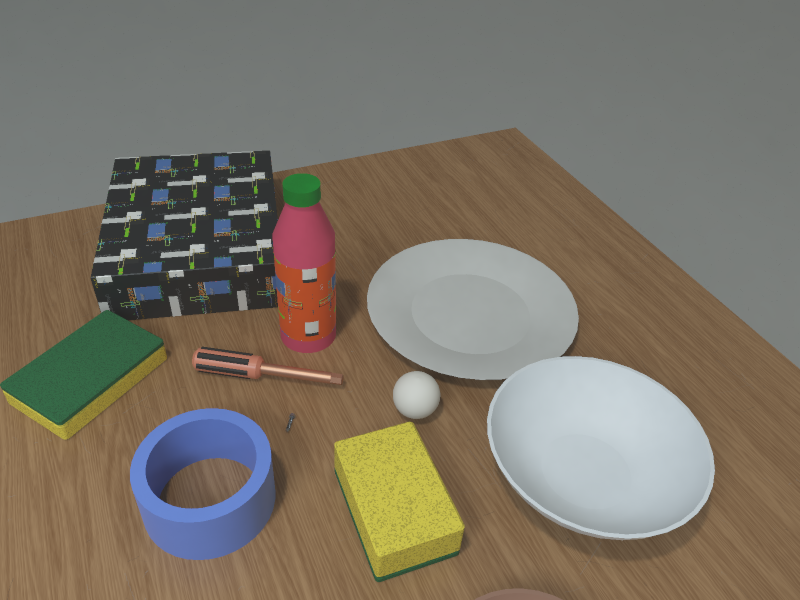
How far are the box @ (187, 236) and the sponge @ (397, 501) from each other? 0.343 meters
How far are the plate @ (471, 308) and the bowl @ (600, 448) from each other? 0.191 meters
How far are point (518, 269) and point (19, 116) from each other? 2.665 meters
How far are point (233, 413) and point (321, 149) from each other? 2.258 meters
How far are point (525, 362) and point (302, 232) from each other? 0.231 meters
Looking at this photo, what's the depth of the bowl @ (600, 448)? 0.582 meters
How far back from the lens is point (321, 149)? 2.687 meters
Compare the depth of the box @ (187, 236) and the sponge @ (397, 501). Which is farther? the box
